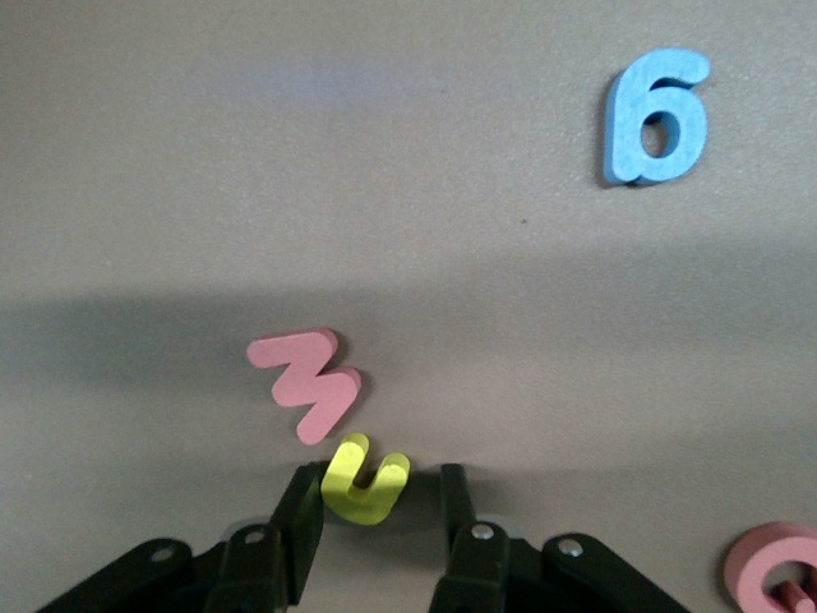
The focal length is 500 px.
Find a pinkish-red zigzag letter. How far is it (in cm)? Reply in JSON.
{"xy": [308, 381], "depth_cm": 14.7}
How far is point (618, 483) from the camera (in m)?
0.151
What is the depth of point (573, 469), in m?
0.152
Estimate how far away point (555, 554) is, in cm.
10.5
